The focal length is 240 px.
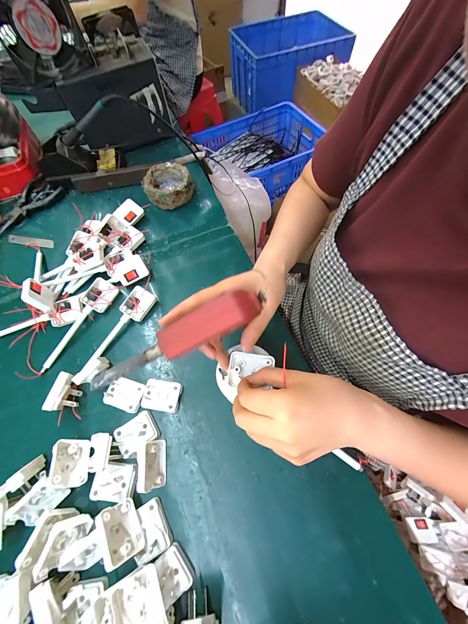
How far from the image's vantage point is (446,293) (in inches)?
6.98

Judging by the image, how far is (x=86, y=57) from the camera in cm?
41.4

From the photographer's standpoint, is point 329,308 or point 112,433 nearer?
point 329,308

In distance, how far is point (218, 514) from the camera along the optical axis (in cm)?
26.6

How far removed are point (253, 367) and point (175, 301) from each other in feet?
0.599

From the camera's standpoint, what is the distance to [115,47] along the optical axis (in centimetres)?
44.4

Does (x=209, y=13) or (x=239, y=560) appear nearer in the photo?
(x=239, y=560)

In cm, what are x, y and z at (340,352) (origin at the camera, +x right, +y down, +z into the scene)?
(12.0, 4.5, 26.9)

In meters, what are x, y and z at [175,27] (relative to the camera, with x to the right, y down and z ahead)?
(-0.210, -1.030, 0.865)

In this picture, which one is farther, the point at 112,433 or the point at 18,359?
the point at 18,359

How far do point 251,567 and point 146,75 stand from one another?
2.480 feet

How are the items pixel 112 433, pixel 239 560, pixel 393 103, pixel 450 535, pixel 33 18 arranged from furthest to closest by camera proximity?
pixel 450 535
pixel 33 18
pixel 112 433
pixel 239 560
pixel 393 103

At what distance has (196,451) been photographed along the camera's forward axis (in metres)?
0.295

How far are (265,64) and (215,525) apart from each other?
83.44 inches

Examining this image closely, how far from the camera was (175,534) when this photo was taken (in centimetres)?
26.3

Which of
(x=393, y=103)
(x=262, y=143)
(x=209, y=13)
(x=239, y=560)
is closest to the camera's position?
(x=393, y=103)

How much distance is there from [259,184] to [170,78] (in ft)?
2.146

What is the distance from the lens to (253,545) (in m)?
0.256

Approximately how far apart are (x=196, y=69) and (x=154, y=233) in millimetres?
1037

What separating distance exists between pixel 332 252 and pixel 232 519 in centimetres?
30.7

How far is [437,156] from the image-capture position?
0.175 metres

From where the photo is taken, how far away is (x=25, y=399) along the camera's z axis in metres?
0.330

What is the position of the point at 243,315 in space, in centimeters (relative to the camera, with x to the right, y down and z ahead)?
(0.7, 0.2, 18.7)
